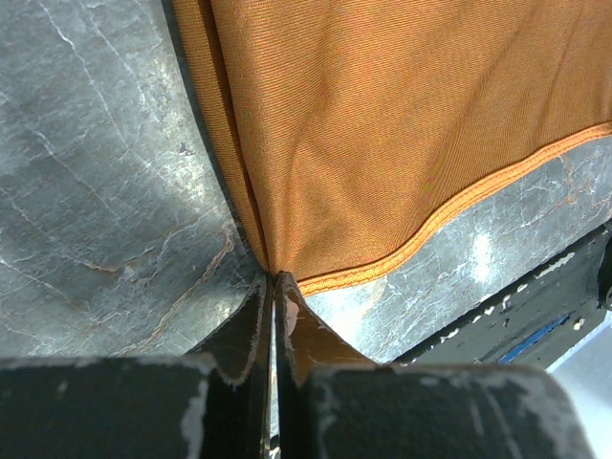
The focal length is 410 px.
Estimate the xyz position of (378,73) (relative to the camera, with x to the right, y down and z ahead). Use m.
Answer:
(0.025, -0.054, 0.144)

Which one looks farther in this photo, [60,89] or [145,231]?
[145,231]

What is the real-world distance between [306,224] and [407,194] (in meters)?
0.052

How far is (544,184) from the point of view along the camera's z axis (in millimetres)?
246

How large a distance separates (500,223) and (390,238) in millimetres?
89

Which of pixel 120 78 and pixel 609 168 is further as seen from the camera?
pixel 609 168

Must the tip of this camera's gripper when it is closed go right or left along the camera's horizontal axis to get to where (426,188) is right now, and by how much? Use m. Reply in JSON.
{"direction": "right", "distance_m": 0.063}

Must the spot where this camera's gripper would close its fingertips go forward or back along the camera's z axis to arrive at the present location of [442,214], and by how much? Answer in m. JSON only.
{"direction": "forward", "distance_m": 0.047}

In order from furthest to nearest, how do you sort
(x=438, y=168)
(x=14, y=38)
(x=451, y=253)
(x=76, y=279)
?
(x=451, y=253)
(x=438, y=168)
(x=76, y=279)
(x=14, y=38)

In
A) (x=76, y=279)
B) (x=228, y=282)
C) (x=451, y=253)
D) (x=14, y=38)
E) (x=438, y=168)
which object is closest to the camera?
(x=14, y=38)

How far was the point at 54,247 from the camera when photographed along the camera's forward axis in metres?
0.106

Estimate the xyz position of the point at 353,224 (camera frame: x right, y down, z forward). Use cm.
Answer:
(1.8, -0.2, 16.3)

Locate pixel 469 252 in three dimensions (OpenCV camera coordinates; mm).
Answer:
(87, 13, 227)

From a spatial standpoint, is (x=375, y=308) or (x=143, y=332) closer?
(x=143, y=332)

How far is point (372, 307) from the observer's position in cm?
19.5

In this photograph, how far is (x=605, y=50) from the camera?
219mm

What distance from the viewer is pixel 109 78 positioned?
9.9 centimetres

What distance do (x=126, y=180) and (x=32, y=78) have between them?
3.2 centimetres

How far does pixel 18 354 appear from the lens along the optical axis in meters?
0.110

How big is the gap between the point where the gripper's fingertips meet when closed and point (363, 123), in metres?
0.065

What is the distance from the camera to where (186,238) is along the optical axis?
127 millimetres

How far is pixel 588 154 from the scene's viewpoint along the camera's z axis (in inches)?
10.35

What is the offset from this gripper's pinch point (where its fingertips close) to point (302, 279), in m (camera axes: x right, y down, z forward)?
(0.010, 0.000, 0.010)

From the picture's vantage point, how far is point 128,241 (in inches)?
4.61

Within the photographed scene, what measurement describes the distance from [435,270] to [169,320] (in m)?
0.136

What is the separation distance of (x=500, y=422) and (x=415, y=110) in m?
0.147

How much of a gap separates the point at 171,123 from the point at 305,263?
0.234ft
